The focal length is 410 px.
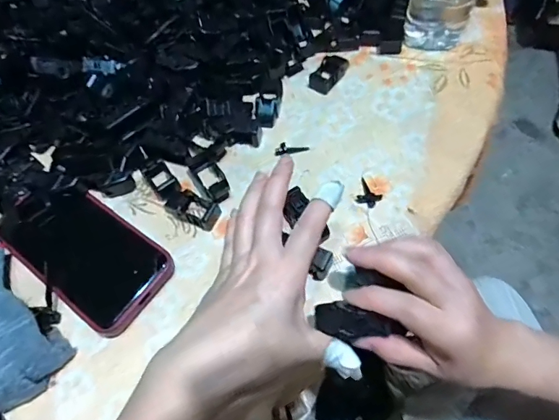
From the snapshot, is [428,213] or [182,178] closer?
[428,213]

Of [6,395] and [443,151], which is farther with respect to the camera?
[443,151]

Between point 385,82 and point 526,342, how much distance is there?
266 millimetres

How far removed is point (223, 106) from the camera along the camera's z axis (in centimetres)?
38.2

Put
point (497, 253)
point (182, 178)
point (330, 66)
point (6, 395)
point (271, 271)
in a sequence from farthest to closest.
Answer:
1. point (497, 253)
2. point (330, 66)
3. point (182, 178)
4. point (6, 395)
5. point (271, 271)

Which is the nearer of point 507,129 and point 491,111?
point 491,111

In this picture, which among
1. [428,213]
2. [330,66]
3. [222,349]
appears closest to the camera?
[222,349]

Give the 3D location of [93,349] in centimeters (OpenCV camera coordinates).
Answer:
(-14.1, 10.5, 30.7)

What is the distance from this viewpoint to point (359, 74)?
0.428m

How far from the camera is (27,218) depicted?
0.331 metres

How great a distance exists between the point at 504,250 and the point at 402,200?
3.306ft

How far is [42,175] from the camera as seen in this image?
0.351 meters

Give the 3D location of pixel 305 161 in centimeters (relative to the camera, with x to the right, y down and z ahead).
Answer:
(2.4, -4.5, 37.8)

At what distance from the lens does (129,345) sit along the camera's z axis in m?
0.306

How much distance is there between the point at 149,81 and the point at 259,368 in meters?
0.292

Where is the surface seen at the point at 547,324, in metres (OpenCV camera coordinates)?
(0.711, 0.304, 1.092)

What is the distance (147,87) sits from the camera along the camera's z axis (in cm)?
39.2

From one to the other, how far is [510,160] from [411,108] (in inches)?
44.89

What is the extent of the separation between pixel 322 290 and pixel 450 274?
0.307ft

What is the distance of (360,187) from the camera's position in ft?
1.176

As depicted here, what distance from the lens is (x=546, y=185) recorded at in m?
1.273

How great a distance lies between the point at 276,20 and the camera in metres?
0.423

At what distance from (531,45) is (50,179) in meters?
1.853
